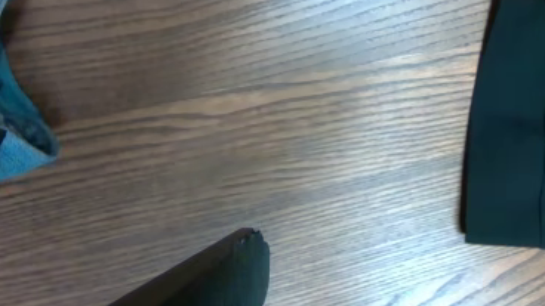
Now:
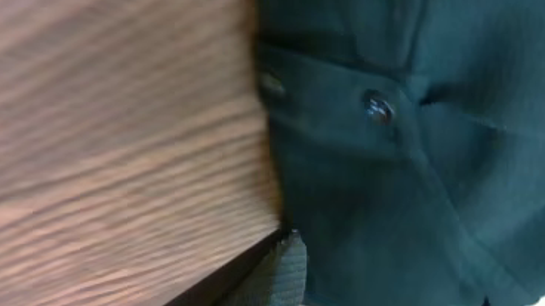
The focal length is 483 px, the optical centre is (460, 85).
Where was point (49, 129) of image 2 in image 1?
[303, 46]
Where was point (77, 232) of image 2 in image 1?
[290, 124]
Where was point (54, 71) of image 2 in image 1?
[321, 9]
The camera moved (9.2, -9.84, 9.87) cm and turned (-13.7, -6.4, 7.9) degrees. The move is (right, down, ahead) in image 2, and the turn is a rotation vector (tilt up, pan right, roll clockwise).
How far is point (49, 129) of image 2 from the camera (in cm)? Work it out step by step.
Match in image 1: (303, 46)
Lens distortion: too large to triangulate
Estimated depth: about 18.7 cm
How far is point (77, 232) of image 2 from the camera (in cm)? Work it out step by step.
Match in image 1: (290, 124)
Lens distortion: too large to triangulate
Estimated depth: about 20.3 cm
